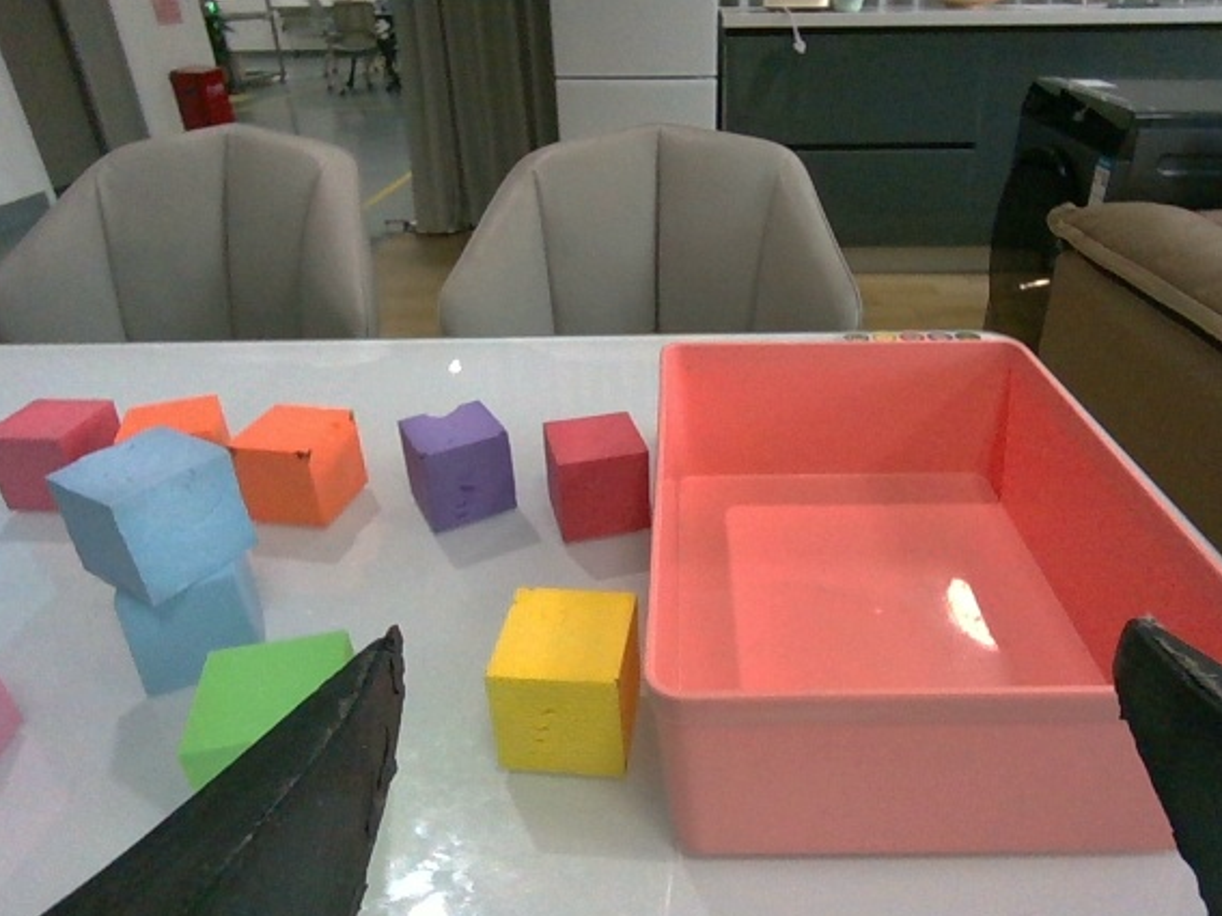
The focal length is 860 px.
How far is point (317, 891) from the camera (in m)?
0.079
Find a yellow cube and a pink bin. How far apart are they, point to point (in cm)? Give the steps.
Yellow cube: pixel (563, 662), depth ~ 38.0 cm
Pink bin: pixel (908, 552), depth ~ 54.5 cm
Gap in the image plane ~ 20.4 cm
Depth gap = 54.5 - 38.0 = 16.5 cm
Distance = sqrt(gap in the image plane**2 + depth gap**2) = sqrt(20.4**2 + 16.5**2) = 26.2 cm
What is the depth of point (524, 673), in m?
0.375
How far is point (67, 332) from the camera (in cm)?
105.2
